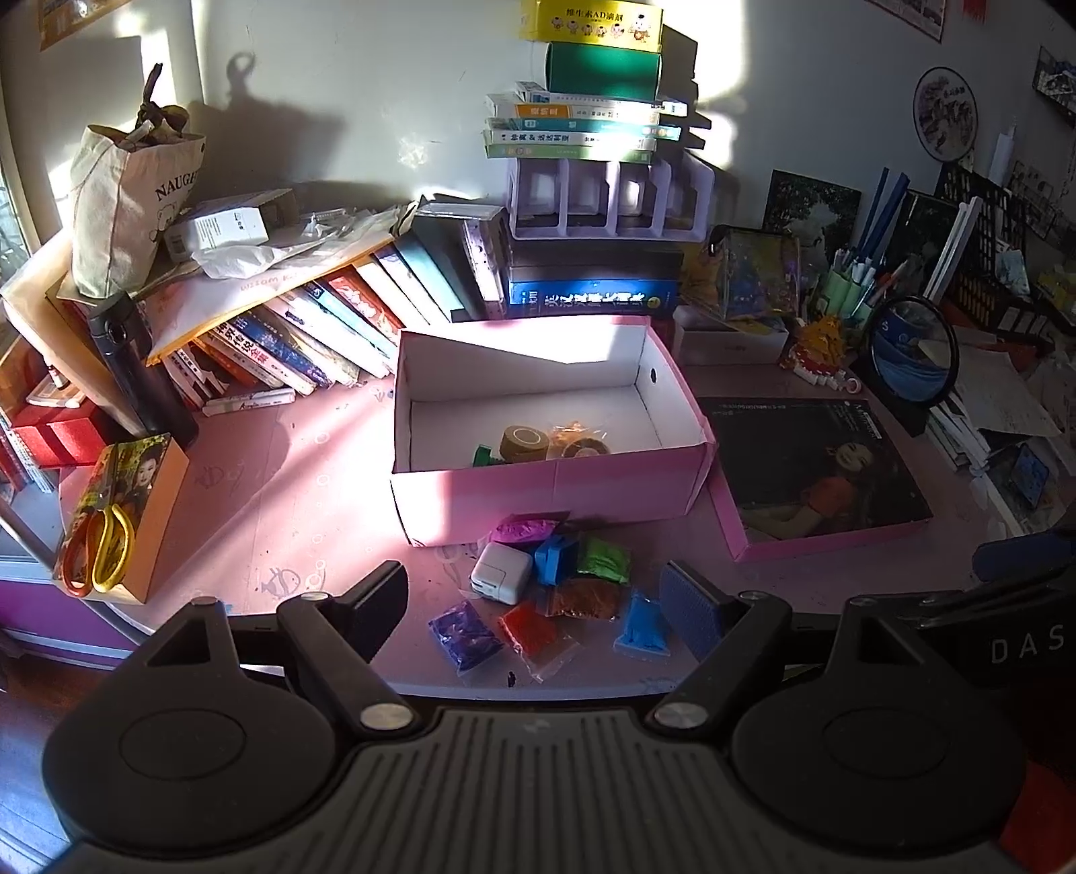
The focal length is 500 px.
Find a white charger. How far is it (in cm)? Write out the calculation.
Position in the image: (500, 573)
Opposite edges: (491, 599), (511, 547)
Span in pixels = √((511 - 491)² + (599 - 547)²) = 56 px
Real span ≈ 4.9 cm
Distance = focal length · real span / span in pixels = 500 · 4.9 / 56 = 43.8 cm
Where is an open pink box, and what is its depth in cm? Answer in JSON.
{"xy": [551, 497], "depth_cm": 43.6}
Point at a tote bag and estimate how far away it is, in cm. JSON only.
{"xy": [134, 202], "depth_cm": 36.6}
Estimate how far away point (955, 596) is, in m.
0.11
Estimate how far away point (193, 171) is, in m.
0.43
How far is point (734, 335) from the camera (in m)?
0.64
